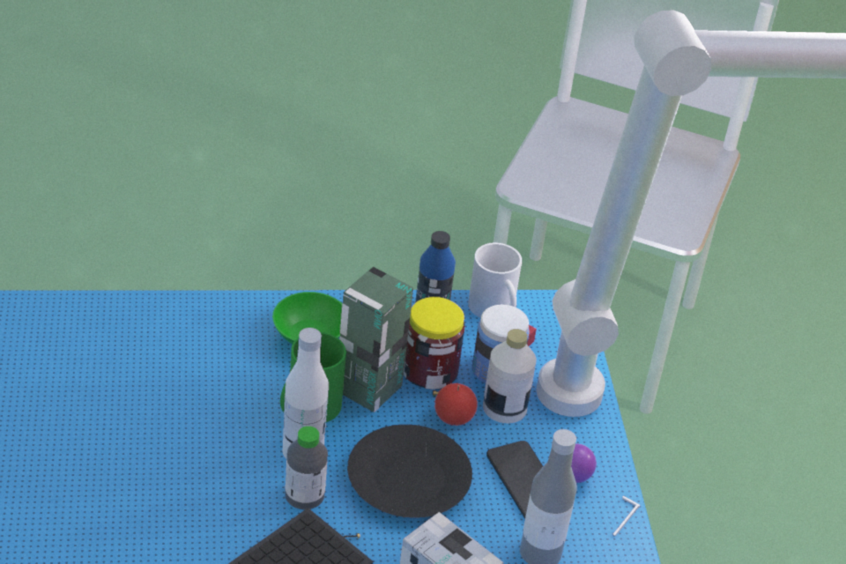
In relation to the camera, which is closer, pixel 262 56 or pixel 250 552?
pixel 250 552

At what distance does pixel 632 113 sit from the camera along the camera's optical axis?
221.0 centimetres

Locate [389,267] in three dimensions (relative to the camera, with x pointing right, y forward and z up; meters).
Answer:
(-0.078, 3.882, 0.034)

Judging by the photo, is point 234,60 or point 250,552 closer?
point 250,552

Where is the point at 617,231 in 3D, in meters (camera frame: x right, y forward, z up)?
(0.272, 2.311, 0.071)

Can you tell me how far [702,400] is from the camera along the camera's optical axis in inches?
143.23

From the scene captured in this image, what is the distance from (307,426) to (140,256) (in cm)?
164.3

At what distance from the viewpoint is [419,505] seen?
2350mm

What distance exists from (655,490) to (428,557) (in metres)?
1.31

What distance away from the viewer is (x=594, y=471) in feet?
7.88

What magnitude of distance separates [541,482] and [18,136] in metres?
2.34

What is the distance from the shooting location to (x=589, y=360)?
247.6 cm

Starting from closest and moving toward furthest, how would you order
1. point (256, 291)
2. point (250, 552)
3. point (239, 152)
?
point (250, 552) → point (256, 291) → point (239, 152)

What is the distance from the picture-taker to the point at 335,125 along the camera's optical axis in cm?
428.9

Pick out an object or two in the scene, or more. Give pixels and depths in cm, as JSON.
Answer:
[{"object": "bottle", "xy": [436, 269], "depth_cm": 257.5}]

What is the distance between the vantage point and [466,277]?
3881 mm

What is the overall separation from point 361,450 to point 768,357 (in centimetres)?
161.5

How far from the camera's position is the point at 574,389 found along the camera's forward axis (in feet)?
8.23
